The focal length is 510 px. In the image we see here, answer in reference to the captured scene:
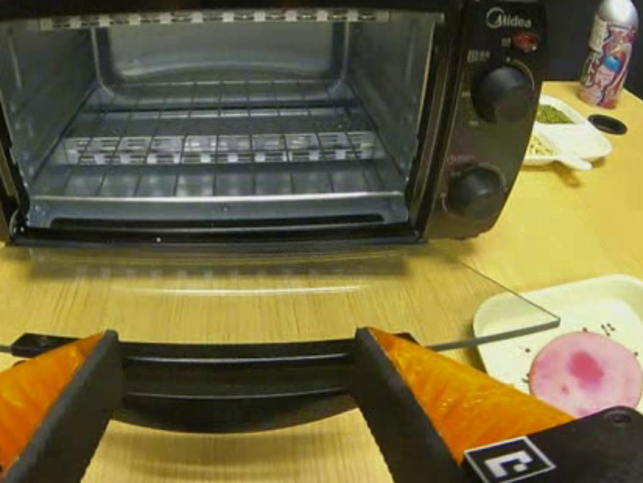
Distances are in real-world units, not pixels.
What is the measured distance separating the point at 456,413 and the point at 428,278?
8.57 inches

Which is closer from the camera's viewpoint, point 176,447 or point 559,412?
point 559,412

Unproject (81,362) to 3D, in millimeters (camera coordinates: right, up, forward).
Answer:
(-64, -41, 124)

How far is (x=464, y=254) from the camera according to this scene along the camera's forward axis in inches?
13.39

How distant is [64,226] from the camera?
0.936ft

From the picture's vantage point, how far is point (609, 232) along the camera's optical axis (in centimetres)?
36.2

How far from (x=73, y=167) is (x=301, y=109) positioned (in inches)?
7.64

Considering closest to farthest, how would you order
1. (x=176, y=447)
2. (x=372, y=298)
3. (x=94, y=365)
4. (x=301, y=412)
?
(x=94, y=365) < (x=301, y=412) < (x=176, y=447) < (x=372, y=298)

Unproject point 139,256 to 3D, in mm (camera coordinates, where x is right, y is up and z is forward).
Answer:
(-116, -14, 308)

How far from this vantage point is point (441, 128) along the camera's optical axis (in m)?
0.262

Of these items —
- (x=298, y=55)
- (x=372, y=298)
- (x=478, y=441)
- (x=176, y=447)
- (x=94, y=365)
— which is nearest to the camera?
(x=478, y=441)

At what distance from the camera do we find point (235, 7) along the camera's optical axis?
0.201m

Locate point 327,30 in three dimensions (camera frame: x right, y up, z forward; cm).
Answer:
(1.0, 21.3, 41.1)

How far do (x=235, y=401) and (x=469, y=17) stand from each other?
21.6 cm

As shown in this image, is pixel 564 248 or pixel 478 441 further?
pixel 564 248

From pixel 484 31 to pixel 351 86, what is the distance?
0.205 m

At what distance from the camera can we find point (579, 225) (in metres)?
0.369

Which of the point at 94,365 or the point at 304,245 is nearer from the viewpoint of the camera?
the point at 94,365

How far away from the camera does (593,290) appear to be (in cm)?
30.0

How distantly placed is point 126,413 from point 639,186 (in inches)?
18.52

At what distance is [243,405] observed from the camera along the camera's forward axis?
0.150m

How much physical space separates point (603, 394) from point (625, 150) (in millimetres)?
357

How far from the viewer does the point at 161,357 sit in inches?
5.86
